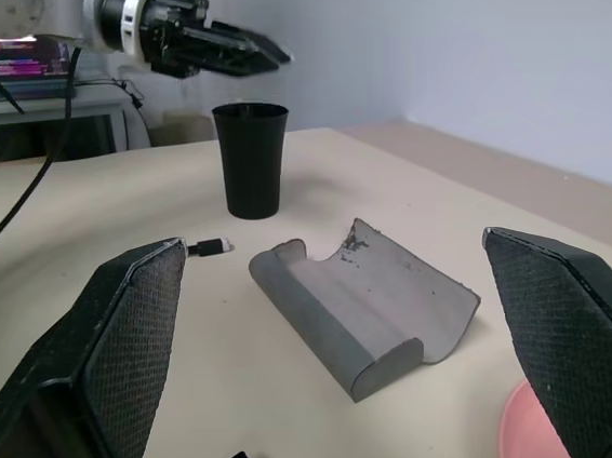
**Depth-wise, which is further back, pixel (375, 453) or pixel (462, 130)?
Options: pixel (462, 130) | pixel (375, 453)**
pixel (462, 130)

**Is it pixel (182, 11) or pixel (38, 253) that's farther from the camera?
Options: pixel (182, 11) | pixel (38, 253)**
pixel (38, 253)

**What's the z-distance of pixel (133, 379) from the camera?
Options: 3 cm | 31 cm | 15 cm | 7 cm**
7 cm

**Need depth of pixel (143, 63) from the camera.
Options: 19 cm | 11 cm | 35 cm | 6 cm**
35 cm

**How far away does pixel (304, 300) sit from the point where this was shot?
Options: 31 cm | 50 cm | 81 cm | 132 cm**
31 cm

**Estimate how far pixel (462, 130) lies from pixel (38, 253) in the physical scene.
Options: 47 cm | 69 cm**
69 cm

